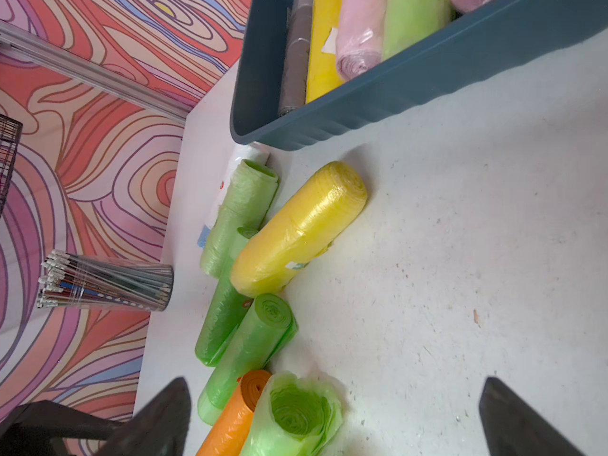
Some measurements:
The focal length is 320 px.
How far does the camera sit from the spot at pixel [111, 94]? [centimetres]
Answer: 76.7
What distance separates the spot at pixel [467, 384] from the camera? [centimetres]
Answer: 18.1
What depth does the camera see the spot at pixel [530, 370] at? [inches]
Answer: 6.2
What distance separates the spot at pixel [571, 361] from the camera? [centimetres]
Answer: 14.4
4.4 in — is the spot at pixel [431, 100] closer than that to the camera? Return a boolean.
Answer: false
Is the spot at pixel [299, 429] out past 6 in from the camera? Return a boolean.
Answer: true
